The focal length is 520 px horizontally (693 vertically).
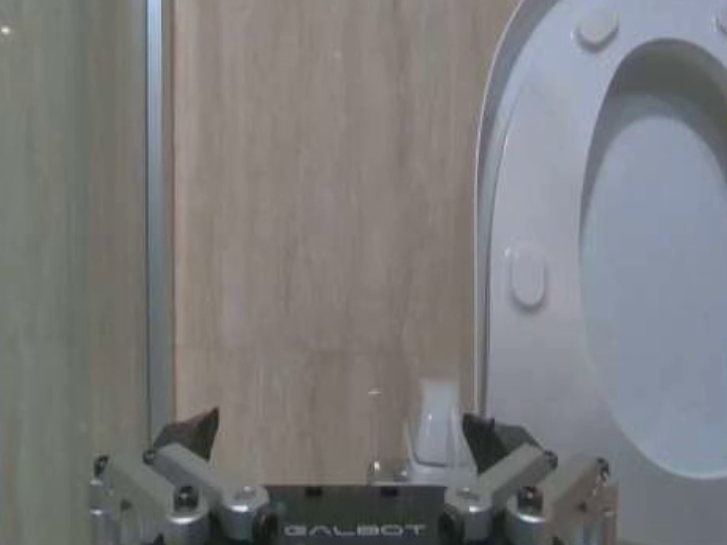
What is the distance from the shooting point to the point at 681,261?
521 millimetres

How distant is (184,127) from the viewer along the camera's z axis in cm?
78.8

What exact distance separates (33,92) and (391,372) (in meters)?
0.654

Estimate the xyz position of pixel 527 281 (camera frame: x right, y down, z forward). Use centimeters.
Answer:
(14.1, 0.7, 46.0)

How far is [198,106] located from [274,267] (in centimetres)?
22.8

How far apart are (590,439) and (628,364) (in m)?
0.091

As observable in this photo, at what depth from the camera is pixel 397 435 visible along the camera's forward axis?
806 mm

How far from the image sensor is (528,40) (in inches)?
20.18

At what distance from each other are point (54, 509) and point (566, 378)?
0.679 m

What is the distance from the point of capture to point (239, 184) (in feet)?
2.624

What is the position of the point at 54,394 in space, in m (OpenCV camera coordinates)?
(-0.480, 0.142, 0.753)

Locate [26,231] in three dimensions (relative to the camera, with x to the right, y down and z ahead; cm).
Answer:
(-53.7, -4.9, 76.9)

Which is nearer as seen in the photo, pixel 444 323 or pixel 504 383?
pixel 504 383

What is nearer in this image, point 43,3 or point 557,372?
point 557,372

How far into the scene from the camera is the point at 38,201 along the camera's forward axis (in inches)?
30.25

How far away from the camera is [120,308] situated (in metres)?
0.753

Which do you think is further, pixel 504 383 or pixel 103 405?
pixel 103 405

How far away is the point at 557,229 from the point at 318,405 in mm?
454

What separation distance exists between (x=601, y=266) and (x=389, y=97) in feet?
1.309

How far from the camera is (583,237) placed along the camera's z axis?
1.680 ft

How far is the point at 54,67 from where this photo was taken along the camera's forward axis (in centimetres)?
76.6
